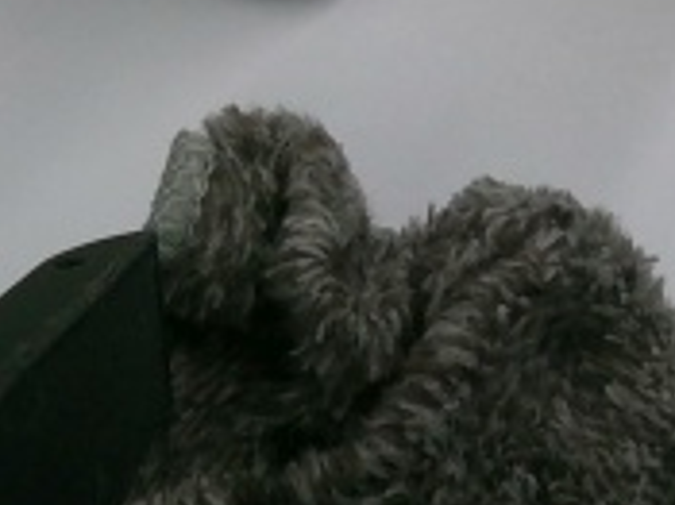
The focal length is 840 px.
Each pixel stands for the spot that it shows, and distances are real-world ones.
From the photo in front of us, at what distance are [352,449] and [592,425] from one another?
4.4 cm

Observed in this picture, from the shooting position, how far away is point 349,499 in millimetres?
106

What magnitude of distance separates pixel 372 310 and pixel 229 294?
0.02m

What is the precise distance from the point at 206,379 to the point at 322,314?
0.02 meters

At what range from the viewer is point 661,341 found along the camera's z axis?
126 mm

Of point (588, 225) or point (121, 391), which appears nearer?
point (121, 391)

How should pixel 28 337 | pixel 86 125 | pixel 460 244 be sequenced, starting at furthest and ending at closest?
pixel 86 125 → pixel 460 244 → pixel 28 337

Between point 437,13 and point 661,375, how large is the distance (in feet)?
0.51

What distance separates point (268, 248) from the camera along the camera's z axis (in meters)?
0.13

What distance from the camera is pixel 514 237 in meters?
0.12

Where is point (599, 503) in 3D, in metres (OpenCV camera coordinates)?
(0.040, 0.038, 0.125)

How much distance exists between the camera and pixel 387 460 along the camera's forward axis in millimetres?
104

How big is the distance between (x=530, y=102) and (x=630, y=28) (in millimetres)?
46

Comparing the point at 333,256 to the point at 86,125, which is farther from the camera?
the point at 86,125

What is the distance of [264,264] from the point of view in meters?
0.12

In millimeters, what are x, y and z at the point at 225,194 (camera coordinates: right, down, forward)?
(-16, -9, 129)

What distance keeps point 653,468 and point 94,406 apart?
0.280 feet

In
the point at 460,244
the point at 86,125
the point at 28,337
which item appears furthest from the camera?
the point at 86,125

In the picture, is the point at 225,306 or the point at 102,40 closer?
the point at 225,306

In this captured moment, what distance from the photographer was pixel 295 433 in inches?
4.82

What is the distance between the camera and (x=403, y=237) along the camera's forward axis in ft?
0.42

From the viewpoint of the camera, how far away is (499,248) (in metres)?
0.12

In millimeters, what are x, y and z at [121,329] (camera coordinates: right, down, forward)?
(-21, 7, 86)
